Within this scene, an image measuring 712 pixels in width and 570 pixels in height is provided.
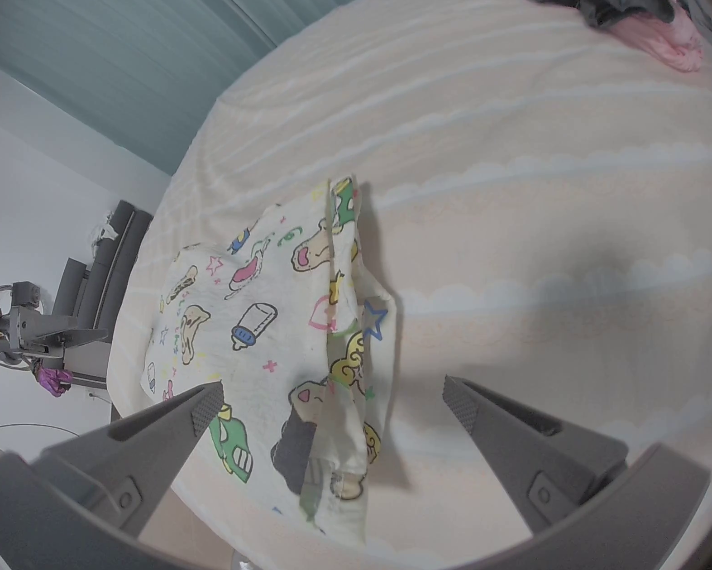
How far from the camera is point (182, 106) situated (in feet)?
3.62

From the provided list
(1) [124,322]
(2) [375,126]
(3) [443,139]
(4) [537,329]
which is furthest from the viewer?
(1) [124,322]

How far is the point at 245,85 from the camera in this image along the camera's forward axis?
0.64 metres

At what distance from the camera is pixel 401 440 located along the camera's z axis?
0.12 metres

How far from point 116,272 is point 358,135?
2.21 meters

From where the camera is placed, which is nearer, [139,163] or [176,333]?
[176,333]

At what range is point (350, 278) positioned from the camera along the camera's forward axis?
0.438 feet

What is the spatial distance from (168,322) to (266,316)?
14.0cm

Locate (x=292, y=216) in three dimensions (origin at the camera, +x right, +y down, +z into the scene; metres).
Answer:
(-0.051, -0.055, 0.179)

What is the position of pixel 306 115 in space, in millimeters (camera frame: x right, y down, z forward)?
(-66, -245, 283)

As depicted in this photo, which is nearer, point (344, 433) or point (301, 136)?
point (344, 433)

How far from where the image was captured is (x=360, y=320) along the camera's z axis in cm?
13.9

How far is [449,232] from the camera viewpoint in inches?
5.50

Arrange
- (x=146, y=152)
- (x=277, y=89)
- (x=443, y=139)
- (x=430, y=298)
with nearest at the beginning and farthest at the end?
1. (x=430, y=298)
2. (x=443, y=139)
3. (x=277, y=89)
4. (x=146, y=152)

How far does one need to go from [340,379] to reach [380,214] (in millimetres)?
114

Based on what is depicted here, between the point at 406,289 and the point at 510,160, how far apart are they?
11.3cm

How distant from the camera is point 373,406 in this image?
125mm

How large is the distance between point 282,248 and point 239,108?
624mm

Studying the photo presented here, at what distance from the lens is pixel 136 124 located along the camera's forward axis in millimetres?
1105

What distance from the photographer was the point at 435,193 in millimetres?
150

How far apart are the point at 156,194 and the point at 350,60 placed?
2295 millimetres

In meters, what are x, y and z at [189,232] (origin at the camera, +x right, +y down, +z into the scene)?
(-0.295, -0.091, 0.349)

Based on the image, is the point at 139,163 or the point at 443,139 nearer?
the point at 443,139
